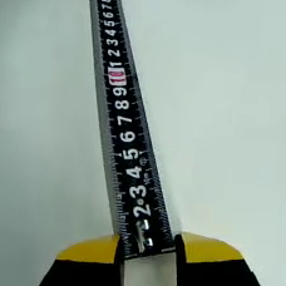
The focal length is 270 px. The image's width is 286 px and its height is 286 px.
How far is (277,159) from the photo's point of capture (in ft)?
0.49

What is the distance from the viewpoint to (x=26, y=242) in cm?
13.2

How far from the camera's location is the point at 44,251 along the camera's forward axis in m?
0.13

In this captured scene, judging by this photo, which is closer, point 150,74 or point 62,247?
point 62,247

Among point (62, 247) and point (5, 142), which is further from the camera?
point (5, 142)

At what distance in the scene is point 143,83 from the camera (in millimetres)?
168

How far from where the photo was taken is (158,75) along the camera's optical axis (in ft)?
0.56

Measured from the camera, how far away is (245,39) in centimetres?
18.3

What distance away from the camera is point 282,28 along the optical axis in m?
0.19

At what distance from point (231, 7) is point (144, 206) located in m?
0.18

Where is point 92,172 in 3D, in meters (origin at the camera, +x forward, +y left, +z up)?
(0.148, 0.028, -0.017)

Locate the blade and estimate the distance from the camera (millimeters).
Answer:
(122, 118), 148 millimeters

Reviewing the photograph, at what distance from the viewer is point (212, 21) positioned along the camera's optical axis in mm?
190

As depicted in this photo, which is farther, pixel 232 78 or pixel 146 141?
pixel 232 78

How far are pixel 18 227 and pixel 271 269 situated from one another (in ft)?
0.47

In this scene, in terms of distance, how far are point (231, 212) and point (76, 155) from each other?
93mm

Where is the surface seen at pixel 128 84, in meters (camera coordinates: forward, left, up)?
(0.159, 0.009, 0.035)

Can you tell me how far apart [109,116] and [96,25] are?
0.08 metres
